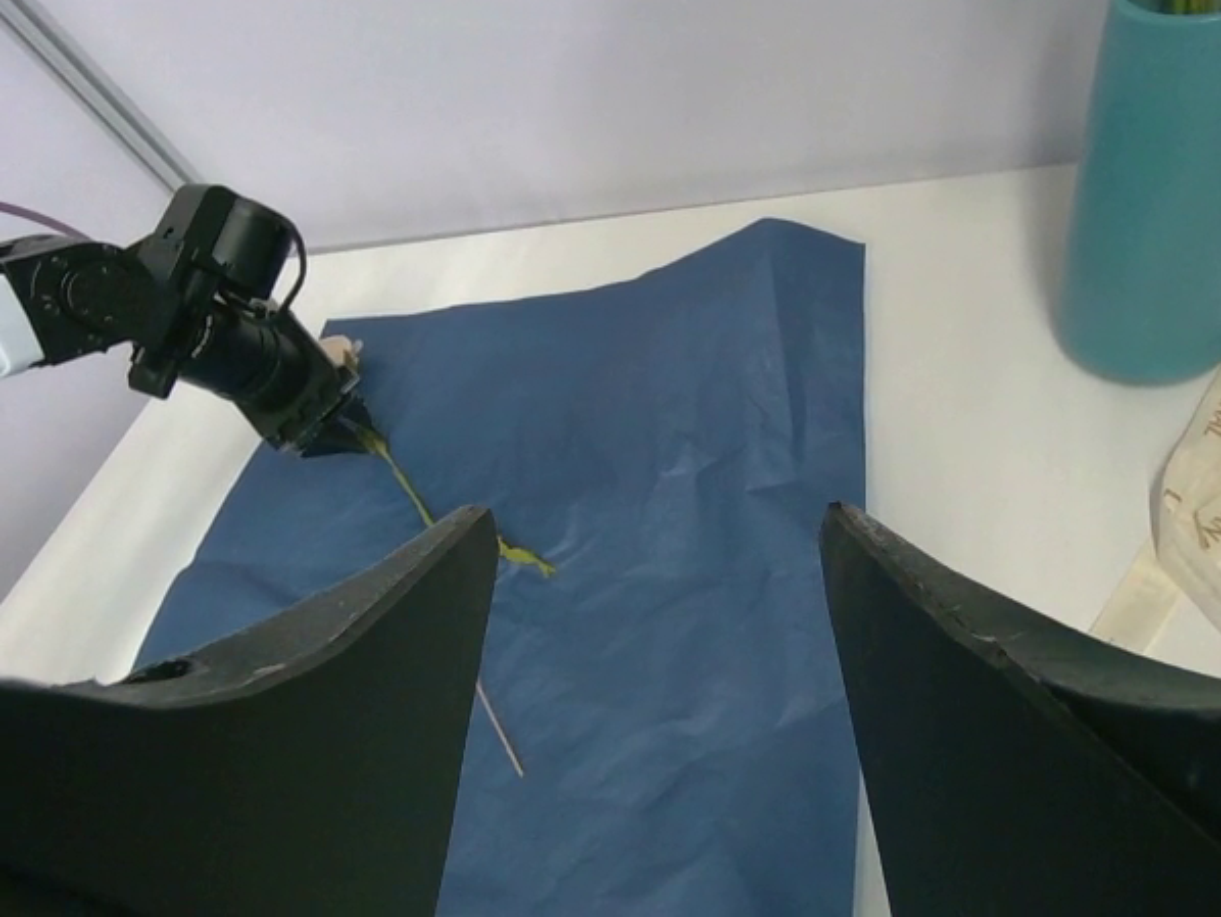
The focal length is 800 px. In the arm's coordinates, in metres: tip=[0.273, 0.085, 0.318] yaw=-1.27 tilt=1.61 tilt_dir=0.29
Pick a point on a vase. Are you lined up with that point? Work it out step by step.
Vase: at (1185, 162)
Spot straight below the gripper: (884, 877)
Gap right in the image ≈ 0.201 m
Gap up in the image ≈ 0.241 m
Image right, in the arm's axes = (cos(yaw), sin(yaw)) = (cos(-1.27), sin(-1.27)) = (0.296, -0.955)
Image up, in the arm's axes = (-sin(yaw), cos(yaw)) = (0.955, 0.296)
Move = gap right * image right + gap up * image up = 0.201 * (0.296, -0.955) + 0.241 * (0.955, 0.296) = (0.290, -0.121) m
Target = tip + move = (0.273, 0.085) + (0.290, -0.121) = (0.563, -0.036) m
Distance to move = sqrt(0.290^2 + (-0.121)^2) = 0.314 m
Lined up (within 0.02 m)? 0.314 >= 0.02, so no
